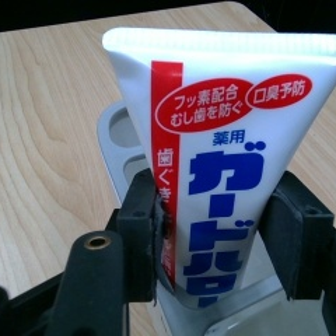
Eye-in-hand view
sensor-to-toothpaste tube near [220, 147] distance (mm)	70
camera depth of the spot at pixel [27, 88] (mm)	343
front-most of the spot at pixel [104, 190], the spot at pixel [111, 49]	spot at pixel [111, 49]
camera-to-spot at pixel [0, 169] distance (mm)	274
